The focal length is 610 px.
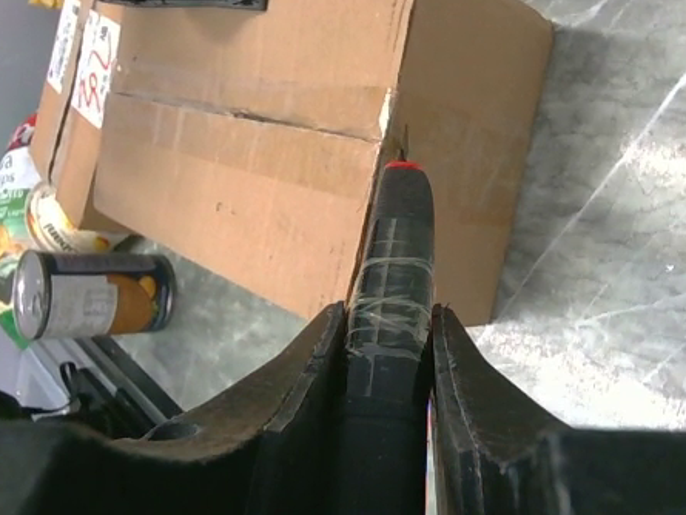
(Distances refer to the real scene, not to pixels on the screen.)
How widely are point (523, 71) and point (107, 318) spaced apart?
15.72 inches

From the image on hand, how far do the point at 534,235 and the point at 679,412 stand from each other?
0.10 meters

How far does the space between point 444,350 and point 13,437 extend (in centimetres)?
8.5

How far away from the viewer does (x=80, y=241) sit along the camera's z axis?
577 mm

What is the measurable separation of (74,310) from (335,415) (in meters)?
0.44

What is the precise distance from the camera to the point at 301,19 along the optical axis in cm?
27.7

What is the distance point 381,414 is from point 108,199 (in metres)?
0.35

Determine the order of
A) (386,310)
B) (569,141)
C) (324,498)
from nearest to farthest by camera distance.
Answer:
(324,498) < (386,310) < (569,141)

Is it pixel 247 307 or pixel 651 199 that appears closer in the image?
pixel 651 199

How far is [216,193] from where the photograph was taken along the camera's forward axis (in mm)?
322

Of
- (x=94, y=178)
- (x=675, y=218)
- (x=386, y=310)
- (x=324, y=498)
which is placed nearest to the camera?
(x=324, y=498)

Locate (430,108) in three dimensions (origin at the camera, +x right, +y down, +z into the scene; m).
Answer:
(0.036, -0.061, 0.244)

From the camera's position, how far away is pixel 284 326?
17.58 inches

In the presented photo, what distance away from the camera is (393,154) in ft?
0.78

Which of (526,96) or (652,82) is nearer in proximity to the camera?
(652,82)

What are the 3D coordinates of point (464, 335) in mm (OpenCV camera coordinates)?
(25, 16, 123)

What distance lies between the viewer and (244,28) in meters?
0.31

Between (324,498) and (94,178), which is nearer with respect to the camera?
(324,498)

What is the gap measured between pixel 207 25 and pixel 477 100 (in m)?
0.16

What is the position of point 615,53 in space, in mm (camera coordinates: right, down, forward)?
(127, -96, 269)

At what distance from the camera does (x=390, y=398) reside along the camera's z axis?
0.389ft

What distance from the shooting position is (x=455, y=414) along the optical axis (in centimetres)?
8.4

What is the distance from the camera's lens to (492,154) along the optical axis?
0.916 ft
